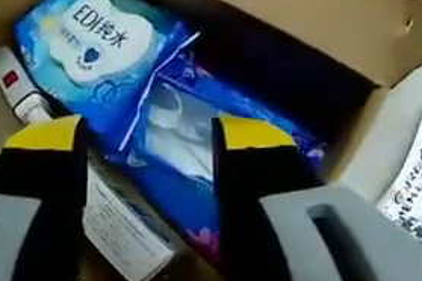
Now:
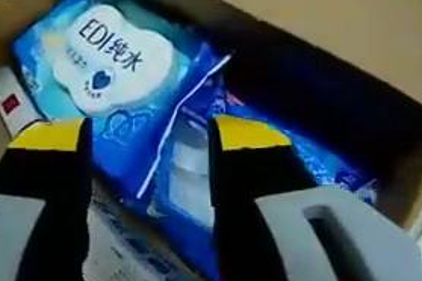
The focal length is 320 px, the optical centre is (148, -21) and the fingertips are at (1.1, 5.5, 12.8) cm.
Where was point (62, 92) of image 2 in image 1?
[57, 67]
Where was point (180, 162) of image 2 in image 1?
[155, 119]
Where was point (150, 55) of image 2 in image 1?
[133, 34]
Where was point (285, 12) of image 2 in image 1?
[251, 0]
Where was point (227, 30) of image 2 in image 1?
[197, 12]
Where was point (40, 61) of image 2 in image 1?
[37, 41]
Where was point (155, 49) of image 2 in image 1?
[137, 29]
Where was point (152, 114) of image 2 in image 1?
[133, 82]
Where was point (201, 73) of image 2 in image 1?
[174, 46]
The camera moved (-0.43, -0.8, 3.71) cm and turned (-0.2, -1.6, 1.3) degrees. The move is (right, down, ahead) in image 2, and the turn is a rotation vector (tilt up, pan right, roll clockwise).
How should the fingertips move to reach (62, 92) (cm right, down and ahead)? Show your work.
In image 1: (57, 67)
Lens distortion: too large to triangulate
Depth by eye ≈ 21.6 cm
Right of the camera ≈ -6.2 cm
Down from the camera ≈ 8.3 cm
Offset = (right, down, depth) − fingertips = (-6.2, 8.3, 21.6) − (1.1, 5.5, 12.8) = (-7.3, 2.8, 8.8) cm
Is that point where the fingertips would close? no
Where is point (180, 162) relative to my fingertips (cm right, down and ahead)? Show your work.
In image 1: (155, 119)
Lens distortion: too large to triangulate
Depth by eye ≈ 13.3 cm
Right of the camera ≈ 1.5 cm
Down from the camera ≈ 8.7 cm
Offset = (right, down, depth) − fingertips = (1.5, 8.7, 13.3) − (1.1, 5.5, 12.8) = (0.4, 3.2, 0.5) cm
Is that point where the fingertips would close? no
